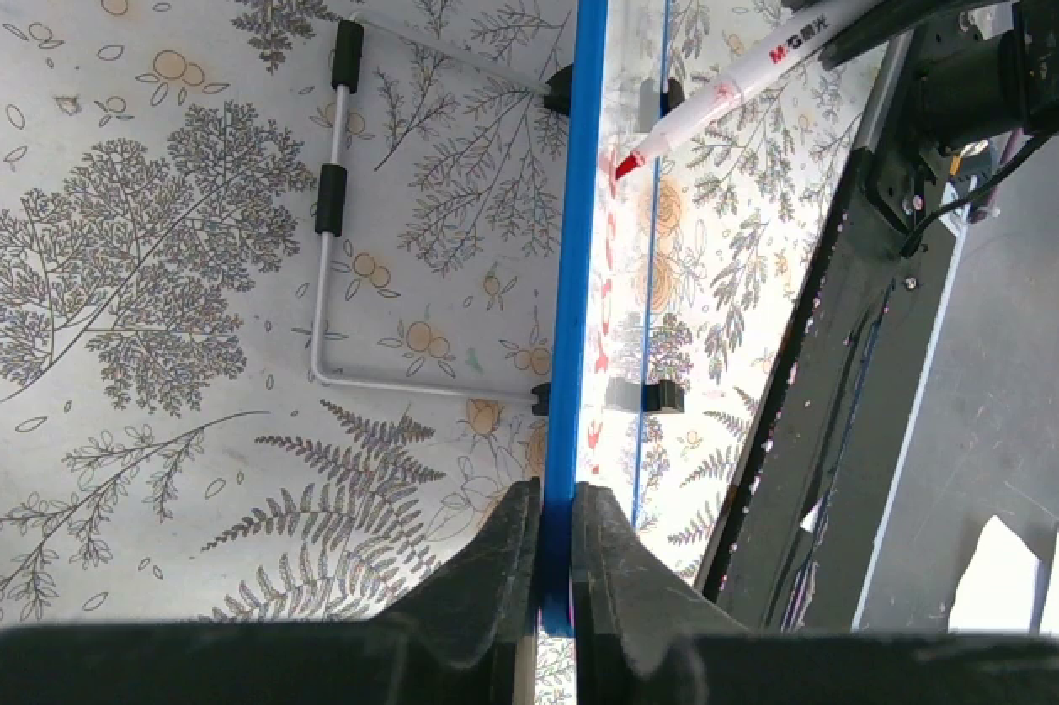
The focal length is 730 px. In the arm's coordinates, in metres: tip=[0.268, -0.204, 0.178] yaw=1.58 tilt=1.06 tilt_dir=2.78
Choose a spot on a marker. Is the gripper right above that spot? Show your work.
Marker: at (694, 113)
Going straight down, the gripper lands at: (342, 485)
Error right in the image ≈ 0.036 m
Error up in the image ≈ 0.094 m
Image right, in the arm's axes = (cos(yaw), sin(yaw)) = (cos(1.58), sin(1.58)) = (-0.009, 1.000)
Image up, in the arm's axes = (-sin(yaw), cos(yaw)) = (-1.000, -0.009)
Move = error right * image right + error up * image up = 0.036 * (-0.009, 1.000) + 0.094 * (-1.000, -0.009) = (-0.094, 0.035) m
New position = tip + move = (0.268, -0.204) + (-0.094, 0.035) = (0.174, -0.169) m
Distance to move = sqrt((-0.094)^2 + 0.035^2) = 0.100 m
Lined up (within 0.02 m)? 0.100 >= 0.02, so no
